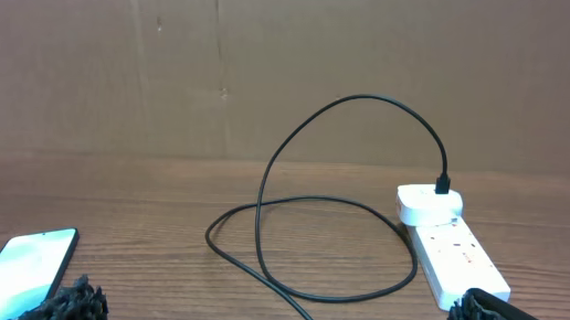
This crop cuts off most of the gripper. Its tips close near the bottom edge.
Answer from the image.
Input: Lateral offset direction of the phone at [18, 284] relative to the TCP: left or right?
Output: left
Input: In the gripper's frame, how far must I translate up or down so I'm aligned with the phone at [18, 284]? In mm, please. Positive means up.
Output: -174
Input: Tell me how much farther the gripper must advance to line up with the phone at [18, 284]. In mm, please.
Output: 201
